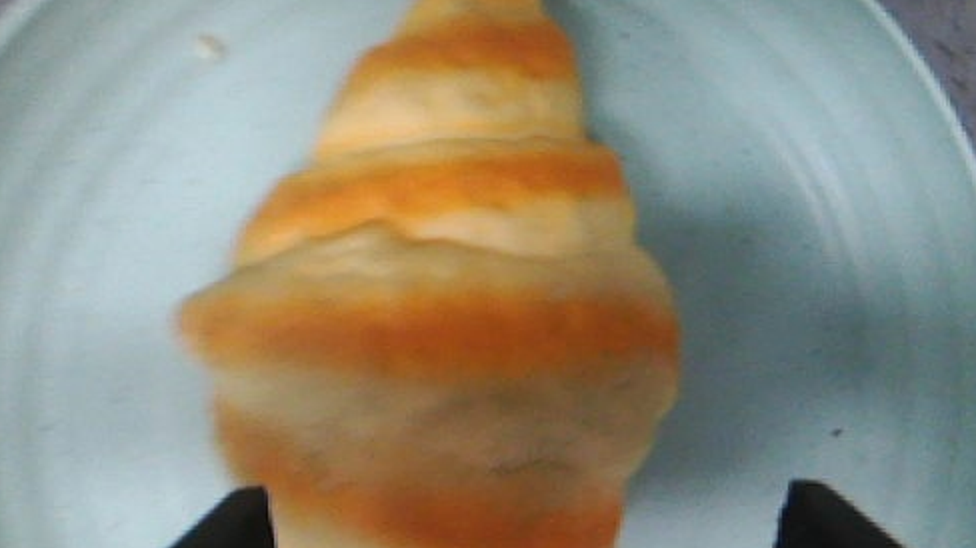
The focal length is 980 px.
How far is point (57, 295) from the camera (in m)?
0.179
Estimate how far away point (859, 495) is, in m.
0.207
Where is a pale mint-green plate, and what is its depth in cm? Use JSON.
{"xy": [87, 165], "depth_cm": 17.8}
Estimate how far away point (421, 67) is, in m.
0.164
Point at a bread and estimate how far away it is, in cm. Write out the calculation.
Location: (439, 335)
Opposite edges: (227, 456), (672, 305)
Size in the image = sqrt((672 - 227)**2 + (456 - 305)**2) = 470 px
Actual size ~ 7.8 cm
Depth = focal length * actual size / size in the image = 980 * 7.8 / 470 = 16.3 cm
